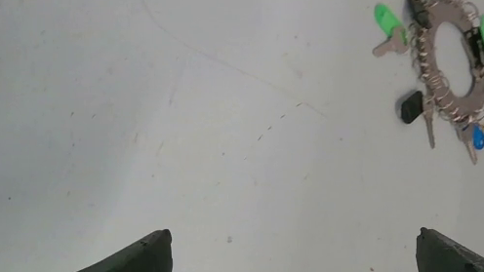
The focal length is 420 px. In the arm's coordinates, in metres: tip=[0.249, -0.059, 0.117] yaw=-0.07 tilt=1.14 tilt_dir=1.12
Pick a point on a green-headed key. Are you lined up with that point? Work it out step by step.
Green-headed key: at (385, 20)
Where the gripper would land if lowered vertically: (168, 241)
Error right in the picture ~ 0.198 m
Error up in the picture ~ 0.202 m
Picture right, in the arm's axes = (cos(yaw), sin(yaw)) = (cos(-0.07), sin(-0.07)) = (0.998, -0.070)
Picture up, in the arm's axes = (-sin(yaw), cos(yaw)) = (0.070, 0.998)
Move = error right * picture right + error up * picture up = 0.198 * (0.998, -0.070) + 0.202 * (0.070, 0.998) = (0.212, 0.188) m
Target = tip + move = (0.249, -0.059) + (0.212, 0.188) = (0.461, 0.129) m
Distance to move = sqrt(0.212**2 + 0.188**2) = 0.283 m
Lined up (within 0.02 m)? 0.283 >= 0.02, so no
